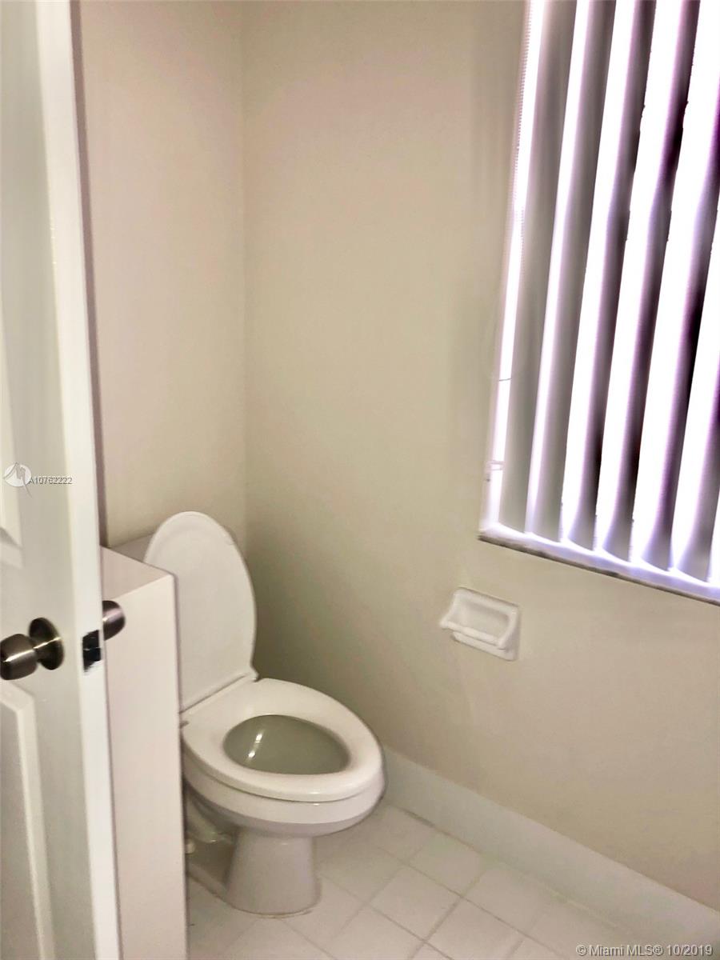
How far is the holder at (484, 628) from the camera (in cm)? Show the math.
Opposite edges: (441, 617), (518, 646)
Real size ≈ 18.8 cm
Size in the image = √((518 - 441)² + (646 - 617)²) = 82 px
Focal length ≈ 780 px
Distance from the camera = focal length × real size / size in the image = 780 × 18.8 / 82 = 178.8 cm
